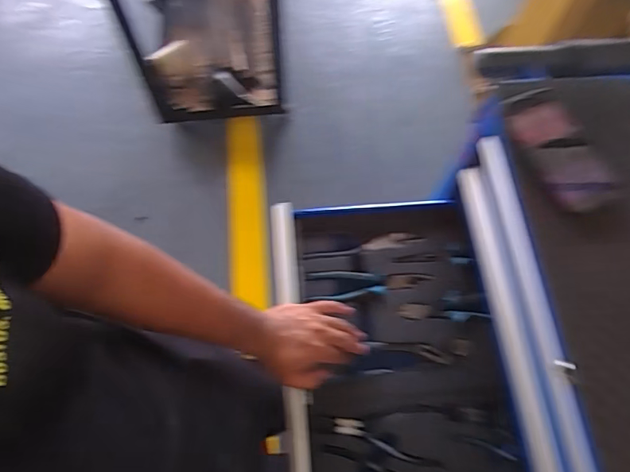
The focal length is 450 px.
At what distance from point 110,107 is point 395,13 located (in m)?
1.284

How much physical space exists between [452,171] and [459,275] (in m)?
1.006

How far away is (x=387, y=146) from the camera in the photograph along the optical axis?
170.2cm

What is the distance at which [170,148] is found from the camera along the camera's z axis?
169.8 centimetres

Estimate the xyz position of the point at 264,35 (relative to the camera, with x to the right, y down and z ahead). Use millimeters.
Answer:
(-202, -804, 1811)

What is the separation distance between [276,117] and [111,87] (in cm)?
73.4

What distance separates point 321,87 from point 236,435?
1485mm

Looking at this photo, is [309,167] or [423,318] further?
[309,167]

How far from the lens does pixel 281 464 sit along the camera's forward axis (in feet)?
1.907

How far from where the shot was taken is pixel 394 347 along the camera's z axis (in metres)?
0.662

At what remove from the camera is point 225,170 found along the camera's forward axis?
1.668m

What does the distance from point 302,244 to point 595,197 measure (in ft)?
1.315

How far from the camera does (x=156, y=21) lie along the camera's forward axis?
5.957 ft

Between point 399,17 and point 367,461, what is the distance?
191.5 cm

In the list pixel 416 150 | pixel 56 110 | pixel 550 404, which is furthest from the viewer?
pixel 56 110

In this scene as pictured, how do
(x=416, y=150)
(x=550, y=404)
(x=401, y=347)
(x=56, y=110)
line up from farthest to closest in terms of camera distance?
(x=56, y=110)
(x=416, y=150)
(x=401, y=347)
(x=550, y=404)

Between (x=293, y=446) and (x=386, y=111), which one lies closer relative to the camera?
(x=293, y=446)

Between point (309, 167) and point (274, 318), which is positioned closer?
point (274, 318)

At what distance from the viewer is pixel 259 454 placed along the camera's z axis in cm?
58.8

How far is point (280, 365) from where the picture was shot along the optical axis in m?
0.581

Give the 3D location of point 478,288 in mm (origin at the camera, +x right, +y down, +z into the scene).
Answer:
(253, 82, 699)

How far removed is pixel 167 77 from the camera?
1673 mm

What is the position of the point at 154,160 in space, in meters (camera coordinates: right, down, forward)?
(-0.608, -0.285, 1.716)
